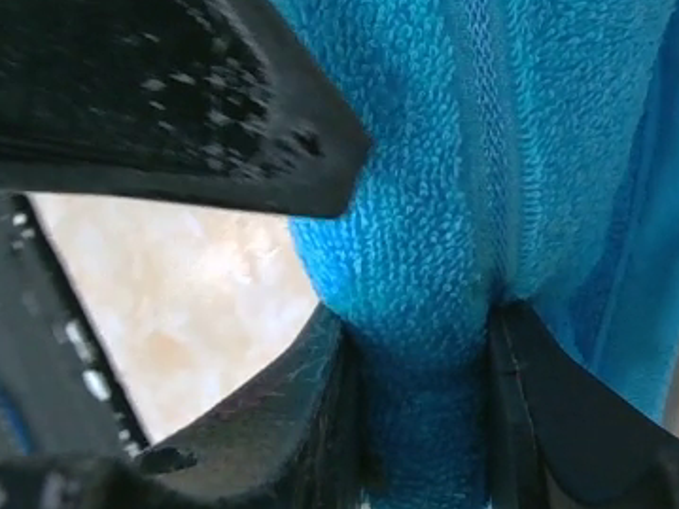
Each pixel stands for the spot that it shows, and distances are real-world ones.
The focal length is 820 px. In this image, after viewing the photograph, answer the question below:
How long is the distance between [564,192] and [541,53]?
2.1cm

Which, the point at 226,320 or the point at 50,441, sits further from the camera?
the point at 50,441

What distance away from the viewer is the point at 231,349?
0.772 ft

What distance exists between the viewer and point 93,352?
0.936ft

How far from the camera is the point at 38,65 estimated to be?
91mm

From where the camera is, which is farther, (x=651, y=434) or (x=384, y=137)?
(x=384, y=137)

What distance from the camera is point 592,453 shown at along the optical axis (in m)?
0.07

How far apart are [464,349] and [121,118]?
56 mm

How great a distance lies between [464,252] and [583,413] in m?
0.03

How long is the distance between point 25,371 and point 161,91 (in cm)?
24.6

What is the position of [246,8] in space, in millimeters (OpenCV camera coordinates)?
(-10, -27, 92)

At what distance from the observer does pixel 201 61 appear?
0.09 meters

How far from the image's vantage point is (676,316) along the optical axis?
0.441ft

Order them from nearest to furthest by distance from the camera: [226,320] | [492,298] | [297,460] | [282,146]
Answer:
[297,460], [282,146], [492,298], [226,320]

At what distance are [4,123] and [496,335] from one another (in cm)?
6.7

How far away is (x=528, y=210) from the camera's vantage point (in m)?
0.11

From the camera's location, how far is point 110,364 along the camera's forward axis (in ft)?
0.92

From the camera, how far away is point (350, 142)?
0.334 feet

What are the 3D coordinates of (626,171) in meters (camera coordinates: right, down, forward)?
(0.048, -0.014, 0.130)

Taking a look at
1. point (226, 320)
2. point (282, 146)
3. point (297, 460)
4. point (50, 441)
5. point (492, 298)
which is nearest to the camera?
point (297, 460)

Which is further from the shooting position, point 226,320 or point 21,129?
point 226,320

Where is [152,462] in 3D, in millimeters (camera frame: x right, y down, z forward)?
(-16, 18, 76)
